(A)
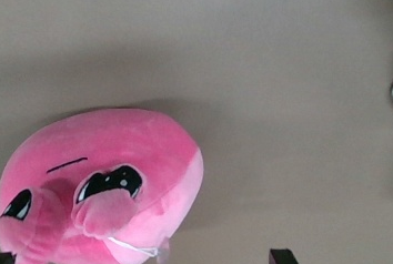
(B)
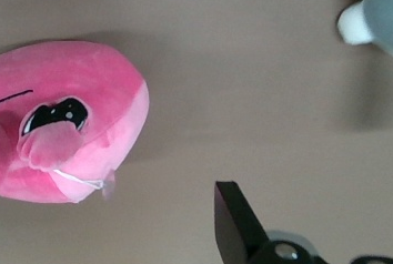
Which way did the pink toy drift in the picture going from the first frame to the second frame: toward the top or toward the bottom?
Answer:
toward the top
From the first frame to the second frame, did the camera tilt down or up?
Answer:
down
